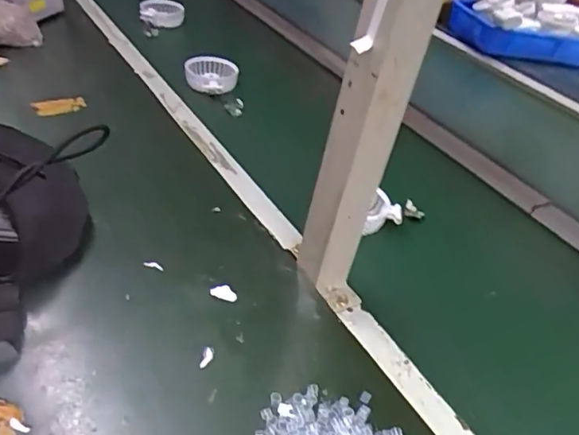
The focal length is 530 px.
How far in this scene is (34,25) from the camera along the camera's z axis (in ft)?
2.854

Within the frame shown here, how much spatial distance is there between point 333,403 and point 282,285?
0.141 meters

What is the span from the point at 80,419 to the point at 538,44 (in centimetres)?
124.3

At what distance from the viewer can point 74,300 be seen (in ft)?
1.568

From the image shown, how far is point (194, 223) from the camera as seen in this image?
0.570 m

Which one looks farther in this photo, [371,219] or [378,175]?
[371,219]

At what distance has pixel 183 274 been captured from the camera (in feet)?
1.704

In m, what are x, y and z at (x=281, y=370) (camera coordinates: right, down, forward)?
(-0.007, 0.131, 0.448)

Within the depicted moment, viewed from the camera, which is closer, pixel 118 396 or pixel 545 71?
pixel 118 396

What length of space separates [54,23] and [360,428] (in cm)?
87.9

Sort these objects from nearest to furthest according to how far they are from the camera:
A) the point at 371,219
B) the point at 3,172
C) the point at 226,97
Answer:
the point at 3,172 < the point at 371,219 < the point at 226,97

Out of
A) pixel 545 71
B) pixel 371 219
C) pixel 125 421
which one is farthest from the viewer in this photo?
pixel 545 71

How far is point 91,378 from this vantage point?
1.374ft

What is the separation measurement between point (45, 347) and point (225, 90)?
1.910 feet

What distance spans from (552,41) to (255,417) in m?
1.175

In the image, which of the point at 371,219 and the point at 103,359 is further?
the point at 371,219

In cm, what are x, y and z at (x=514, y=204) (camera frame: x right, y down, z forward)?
(31.9, -1.7, 77.9)

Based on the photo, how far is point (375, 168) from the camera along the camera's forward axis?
46.9 centimetres

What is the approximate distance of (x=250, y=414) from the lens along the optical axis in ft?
1.355

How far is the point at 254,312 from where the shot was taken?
0.499 meters

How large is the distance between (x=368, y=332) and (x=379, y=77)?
0.244m

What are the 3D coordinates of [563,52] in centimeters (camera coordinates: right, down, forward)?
(62.7, -37.7, 127.7)

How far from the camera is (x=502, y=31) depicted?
1202 millimetres
